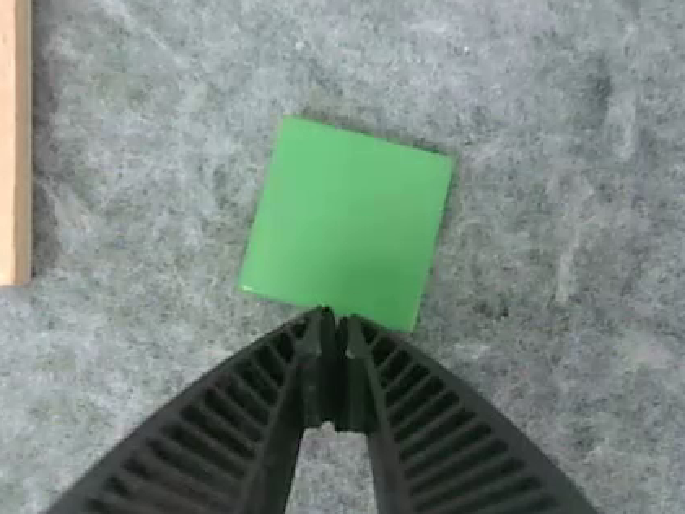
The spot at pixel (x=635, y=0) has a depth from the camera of 155 millimeters.
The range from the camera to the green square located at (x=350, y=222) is 146 millimeters.
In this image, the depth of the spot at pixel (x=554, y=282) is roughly 154 millimeters.
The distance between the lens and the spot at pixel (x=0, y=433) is 142 millimeters.
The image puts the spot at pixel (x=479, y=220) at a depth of 152 millimeters.
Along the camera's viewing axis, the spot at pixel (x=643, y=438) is 158 millimeters out.
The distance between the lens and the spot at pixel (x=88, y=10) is 142 millimeters.
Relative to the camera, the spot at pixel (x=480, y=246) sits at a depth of 152 millimeters.
